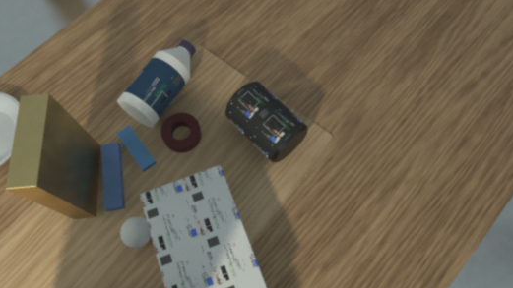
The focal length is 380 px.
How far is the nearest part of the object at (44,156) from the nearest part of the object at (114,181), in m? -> ~0.006 meters
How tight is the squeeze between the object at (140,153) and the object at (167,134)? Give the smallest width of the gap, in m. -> ~0.028 meters
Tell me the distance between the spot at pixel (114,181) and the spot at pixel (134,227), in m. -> ~0.092 meters
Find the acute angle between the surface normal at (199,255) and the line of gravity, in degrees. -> ~0 degrees
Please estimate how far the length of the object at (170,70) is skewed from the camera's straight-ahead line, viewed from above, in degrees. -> ~30 degrees
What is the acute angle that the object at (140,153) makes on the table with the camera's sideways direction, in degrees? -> ~52 degrees
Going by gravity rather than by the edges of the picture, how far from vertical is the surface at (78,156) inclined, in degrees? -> ~0 degrees
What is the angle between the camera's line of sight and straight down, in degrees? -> ~22 degrees
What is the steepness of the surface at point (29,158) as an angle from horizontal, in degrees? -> ~0 degrees
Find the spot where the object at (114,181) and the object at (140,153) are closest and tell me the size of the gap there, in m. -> ~0.006 meters
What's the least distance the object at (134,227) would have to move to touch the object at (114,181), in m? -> ~0.026 meters
